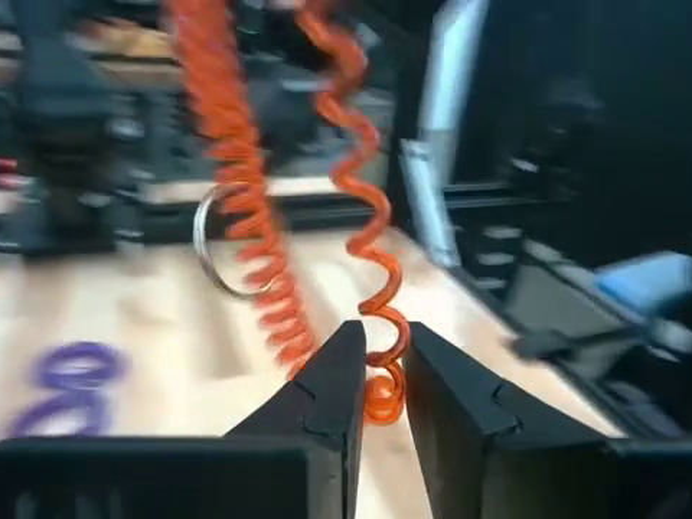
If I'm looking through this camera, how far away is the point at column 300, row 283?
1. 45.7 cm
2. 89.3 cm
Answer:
1.
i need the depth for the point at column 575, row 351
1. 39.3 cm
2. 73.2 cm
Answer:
1.
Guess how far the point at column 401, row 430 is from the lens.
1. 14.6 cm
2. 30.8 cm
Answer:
2.
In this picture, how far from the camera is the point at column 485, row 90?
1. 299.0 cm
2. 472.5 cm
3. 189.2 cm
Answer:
1.
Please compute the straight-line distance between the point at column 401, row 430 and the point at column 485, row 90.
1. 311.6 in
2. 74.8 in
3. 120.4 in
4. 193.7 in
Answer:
3.
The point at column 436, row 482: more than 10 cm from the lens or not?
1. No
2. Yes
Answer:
1.
